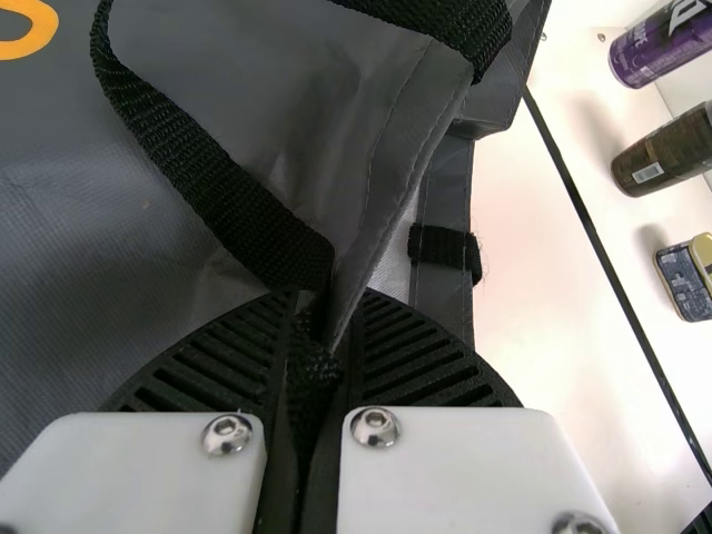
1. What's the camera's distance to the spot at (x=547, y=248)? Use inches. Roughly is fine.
Roughly 18 in from the viewpoint.
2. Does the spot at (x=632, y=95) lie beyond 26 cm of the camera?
yes
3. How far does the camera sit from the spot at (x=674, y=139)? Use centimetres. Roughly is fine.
The camera is 46 cm from the spot at (x=674, y=139).
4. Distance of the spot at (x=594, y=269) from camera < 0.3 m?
no
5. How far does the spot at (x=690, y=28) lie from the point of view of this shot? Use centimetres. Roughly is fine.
The depth is 44 cm.
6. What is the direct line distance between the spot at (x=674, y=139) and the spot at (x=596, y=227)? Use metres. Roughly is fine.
Around 0.12 m, point to point.
